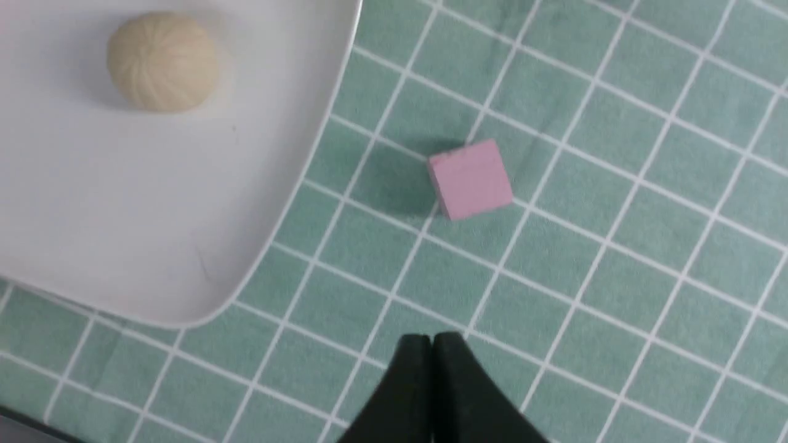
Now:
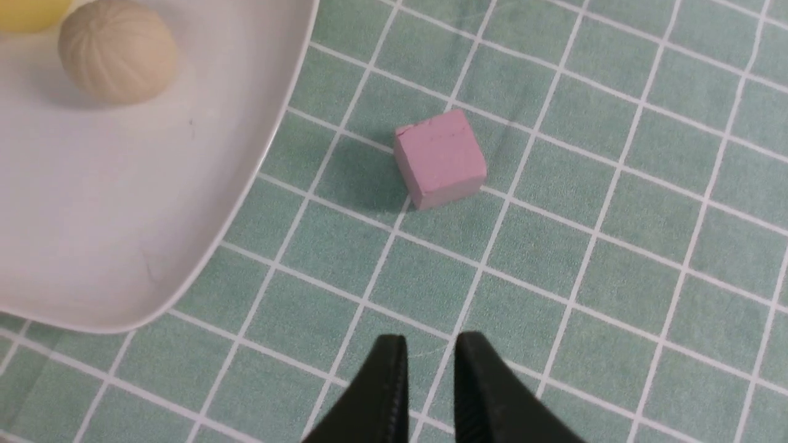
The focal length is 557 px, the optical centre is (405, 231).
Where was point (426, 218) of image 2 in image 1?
[452, 224]
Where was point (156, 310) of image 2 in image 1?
[218, 307]
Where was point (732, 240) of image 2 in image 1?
[730, 254]
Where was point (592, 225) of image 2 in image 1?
[604, 235]
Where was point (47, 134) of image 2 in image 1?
[100, 133]
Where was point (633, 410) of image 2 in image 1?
[617, 392]
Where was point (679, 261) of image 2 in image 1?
[679, 269]
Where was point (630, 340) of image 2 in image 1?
[622, 338]
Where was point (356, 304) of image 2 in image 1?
[385, 297]
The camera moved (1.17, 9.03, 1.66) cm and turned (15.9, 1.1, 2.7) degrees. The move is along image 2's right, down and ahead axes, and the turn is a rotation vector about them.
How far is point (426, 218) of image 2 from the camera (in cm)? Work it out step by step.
Same point in image 1: (452, 224)
Lens distortion: small
Corrected for the turn = (452, 224) rotated by (-15.9, -1.1, -2.7) degrees = (446, 380)
Parallax in y = 380 - 218 = 162 px
Pixels from centre = 380 - 231 = 149 px
Depth = (focal length * move down - pixels from centre * move ahead) / parallax = (557 * 9.03 - 149 * 1.66) / 162 = (5029.71 - 247.34) / 162 = 4782.37 / 162 = 29.5 cm
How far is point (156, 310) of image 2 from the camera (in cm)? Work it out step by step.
Same point in image 1: (218, 307)
Lens distortion: small
Corrected for the turn = (218, 307) rotated by (-15.9, -1.1, -2.7) degrees = (198, 487)
Parallax in y = 487 - 310 = 177 px
Pixels from centre = 487 - 231 = 256 px
Depth = (focal length * move down - pixels from centre * move ahead) / parallax = (557 * 9.03 - 256 * 1.66) / 177 = (5029.71 - 424.96) / 177 = 4604.75 / 177 = 26.0 cm
